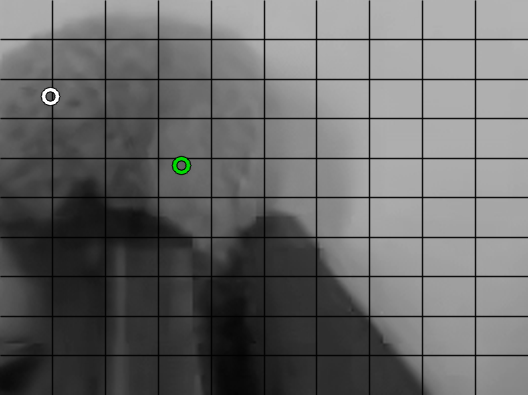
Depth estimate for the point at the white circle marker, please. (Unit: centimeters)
Around 8.8 centimetres.

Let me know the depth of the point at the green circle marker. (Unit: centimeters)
Around 8.7 centimetres.

